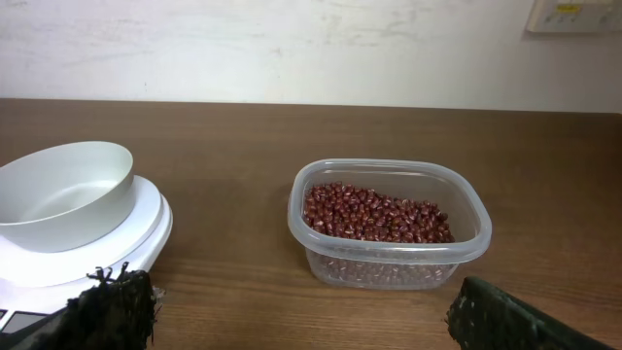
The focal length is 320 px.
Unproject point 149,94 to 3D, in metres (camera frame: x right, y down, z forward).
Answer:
(-0.316, -0.159, 0.624)

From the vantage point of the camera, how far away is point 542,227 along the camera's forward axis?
34.7 centimetres

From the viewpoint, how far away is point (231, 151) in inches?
18.69

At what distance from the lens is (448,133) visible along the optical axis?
1.728ft

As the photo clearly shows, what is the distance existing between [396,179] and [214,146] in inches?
11.57

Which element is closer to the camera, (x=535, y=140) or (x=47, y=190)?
(x=47, y=190)

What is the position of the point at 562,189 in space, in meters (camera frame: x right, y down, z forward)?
(0.329, 0.019, 0.405)

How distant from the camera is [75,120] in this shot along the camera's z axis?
0.558 m

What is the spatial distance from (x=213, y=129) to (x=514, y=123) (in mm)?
530

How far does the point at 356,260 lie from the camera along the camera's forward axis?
0.229 metres

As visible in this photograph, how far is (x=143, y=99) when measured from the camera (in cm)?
63.1

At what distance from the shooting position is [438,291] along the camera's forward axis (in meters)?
0.280

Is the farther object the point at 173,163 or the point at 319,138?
the point at 319,138

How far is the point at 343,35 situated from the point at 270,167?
0.912 ft

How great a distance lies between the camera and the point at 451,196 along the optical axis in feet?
0.973

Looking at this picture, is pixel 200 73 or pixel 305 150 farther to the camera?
pixel 200 73

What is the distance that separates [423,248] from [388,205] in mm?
84

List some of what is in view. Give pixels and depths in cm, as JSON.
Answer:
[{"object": "switch plate", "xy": [570, 15], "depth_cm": 50.0}]
